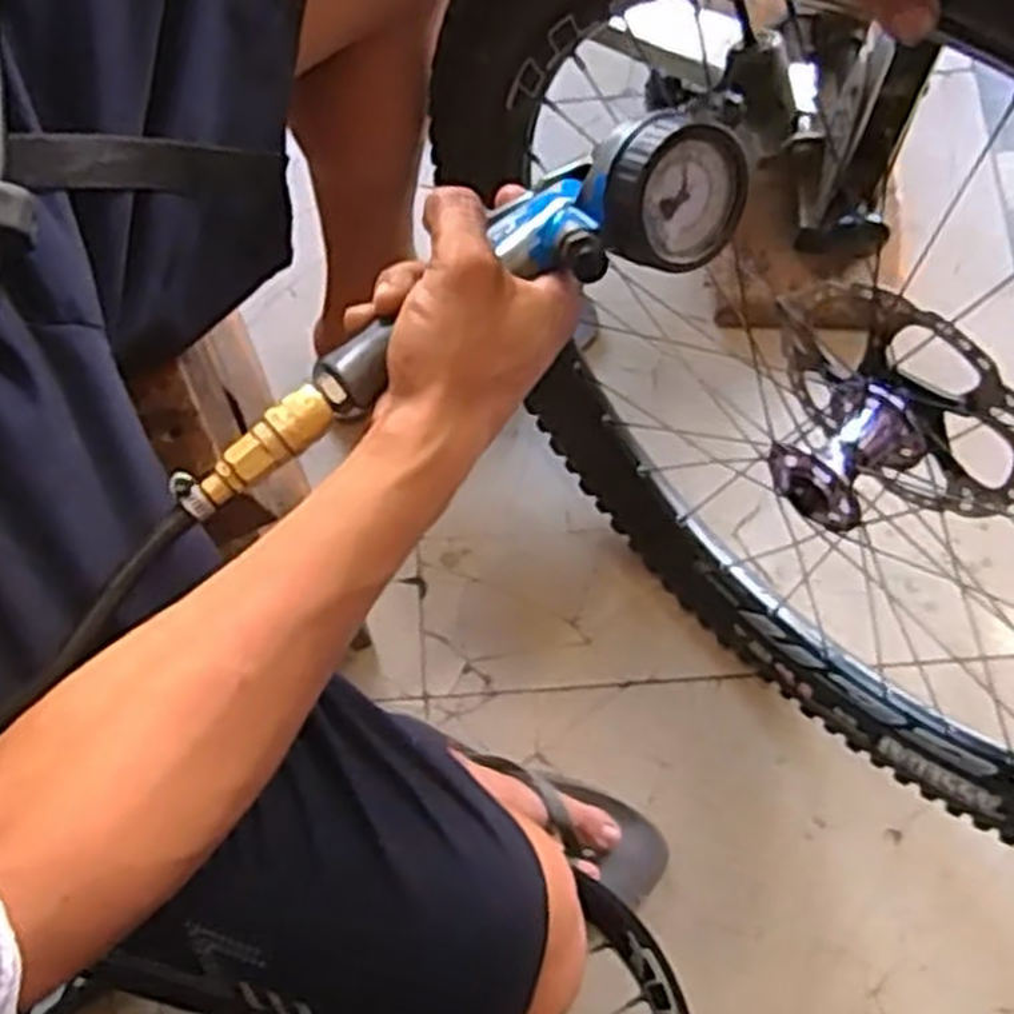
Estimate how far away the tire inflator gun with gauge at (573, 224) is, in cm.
43.8
